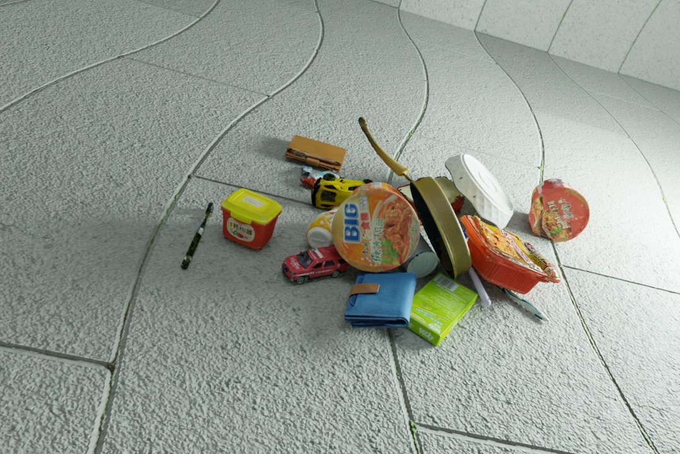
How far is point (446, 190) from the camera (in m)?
1.233
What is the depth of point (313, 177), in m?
1.256
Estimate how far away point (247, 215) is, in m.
0.987
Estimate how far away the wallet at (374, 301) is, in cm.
96.4
